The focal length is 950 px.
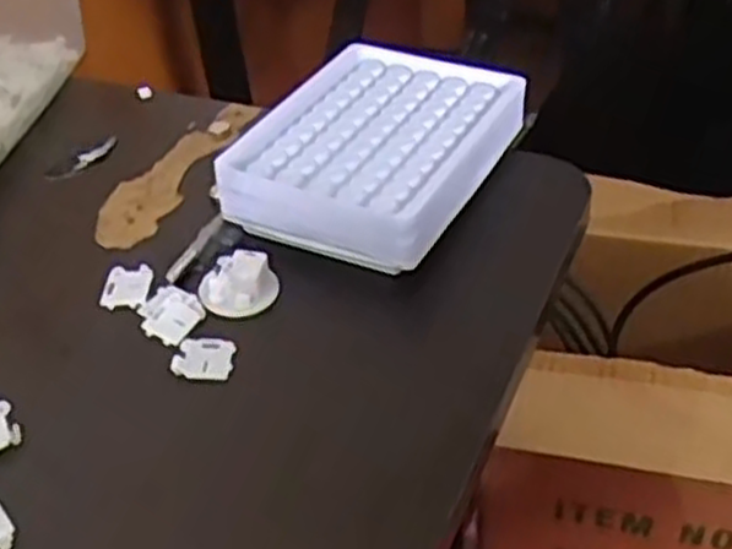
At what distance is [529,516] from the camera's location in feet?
1.886

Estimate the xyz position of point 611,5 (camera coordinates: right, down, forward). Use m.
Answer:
(0.193, -0.212, 0.745)

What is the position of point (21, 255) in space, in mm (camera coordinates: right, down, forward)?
(-160, -9, 439)

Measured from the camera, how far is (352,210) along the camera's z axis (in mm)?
389

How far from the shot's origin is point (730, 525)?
52.3 centimetres

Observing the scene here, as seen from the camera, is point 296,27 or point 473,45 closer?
point 473,45

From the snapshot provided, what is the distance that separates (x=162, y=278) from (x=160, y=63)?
1.717ft

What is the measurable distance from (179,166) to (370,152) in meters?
0.112

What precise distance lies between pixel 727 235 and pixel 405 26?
79.8 cm

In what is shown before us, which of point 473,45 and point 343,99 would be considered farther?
point 473,45

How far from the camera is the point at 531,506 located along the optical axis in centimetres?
56.8

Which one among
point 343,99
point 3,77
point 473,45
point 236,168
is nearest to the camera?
point 236,168

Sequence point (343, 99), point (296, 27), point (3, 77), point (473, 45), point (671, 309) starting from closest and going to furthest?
1. point (343, 99)
2. point (3, 77)
3. point (671, 309)
4. point (473, 45)
5. point (296, 27)

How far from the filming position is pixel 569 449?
524 mm

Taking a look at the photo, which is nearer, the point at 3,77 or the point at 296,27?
the point at 3,77

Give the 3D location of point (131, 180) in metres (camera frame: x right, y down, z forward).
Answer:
(-0.118, -0.047, 0.477)

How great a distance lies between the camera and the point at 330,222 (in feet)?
1.297

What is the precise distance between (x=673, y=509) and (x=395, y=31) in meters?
0.986

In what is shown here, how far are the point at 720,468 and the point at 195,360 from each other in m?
0.301

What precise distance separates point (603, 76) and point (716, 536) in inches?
17.30

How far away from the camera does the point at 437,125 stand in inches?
17.33

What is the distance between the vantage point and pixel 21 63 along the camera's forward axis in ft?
1.846

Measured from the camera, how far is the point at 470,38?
2.751 ft
